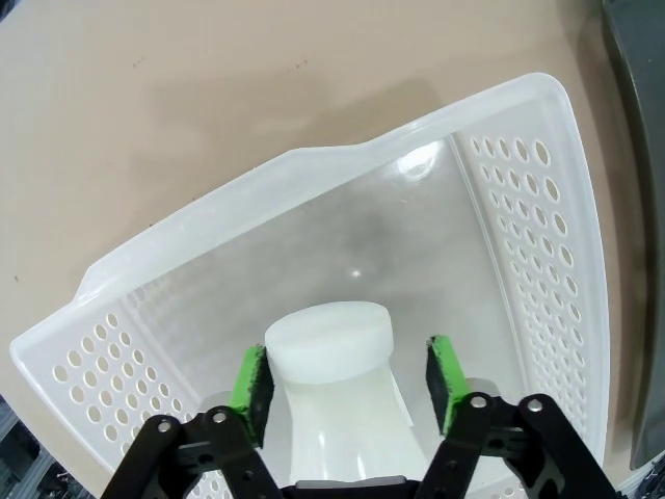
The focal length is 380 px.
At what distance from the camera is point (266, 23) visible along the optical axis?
0.133 m

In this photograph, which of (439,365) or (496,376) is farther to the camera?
(496,376)

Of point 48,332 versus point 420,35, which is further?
point 420,35

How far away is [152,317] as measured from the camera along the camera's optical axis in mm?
182

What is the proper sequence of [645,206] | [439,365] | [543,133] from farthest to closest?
[645,206] → [439,365] → [543,133]

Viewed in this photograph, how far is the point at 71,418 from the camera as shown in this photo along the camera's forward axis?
0.400 ft

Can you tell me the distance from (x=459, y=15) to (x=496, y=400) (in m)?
0.148

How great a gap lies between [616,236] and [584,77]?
0.294ft

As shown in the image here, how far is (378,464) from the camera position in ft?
0.433

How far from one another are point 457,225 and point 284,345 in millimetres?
93

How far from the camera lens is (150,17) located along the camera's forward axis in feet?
0.422

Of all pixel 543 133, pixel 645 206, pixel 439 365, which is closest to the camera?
pixel 543 133

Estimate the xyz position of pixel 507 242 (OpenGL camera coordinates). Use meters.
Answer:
(0.079, 0.005, -0.158)

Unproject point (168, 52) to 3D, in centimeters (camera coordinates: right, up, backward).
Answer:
(-7.0, 8.7, -13.5)

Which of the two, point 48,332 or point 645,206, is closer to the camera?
point 48,332

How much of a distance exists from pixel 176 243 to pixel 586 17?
205 mm

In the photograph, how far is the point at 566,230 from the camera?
0.335ft

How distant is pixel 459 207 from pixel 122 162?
156 mm

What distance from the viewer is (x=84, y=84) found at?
138 millimetres

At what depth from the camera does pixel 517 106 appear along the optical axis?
9.7cm

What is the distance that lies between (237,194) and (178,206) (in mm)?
89

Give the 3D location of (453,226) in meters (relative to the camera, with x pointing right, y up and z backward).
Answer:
(0.055, 0.013, -0.166)

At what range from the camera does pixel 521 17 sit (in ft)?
0.429
